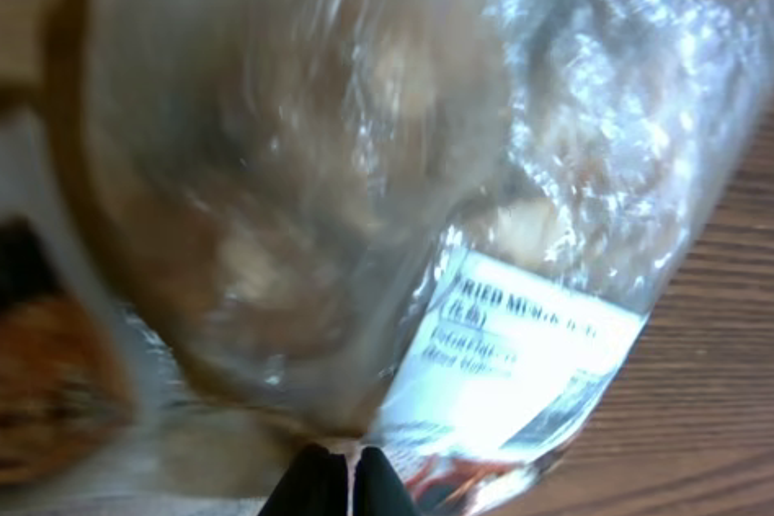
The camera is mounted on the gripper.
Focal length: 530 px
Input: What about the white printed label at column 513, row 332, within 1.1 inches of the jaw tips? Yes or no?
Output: no
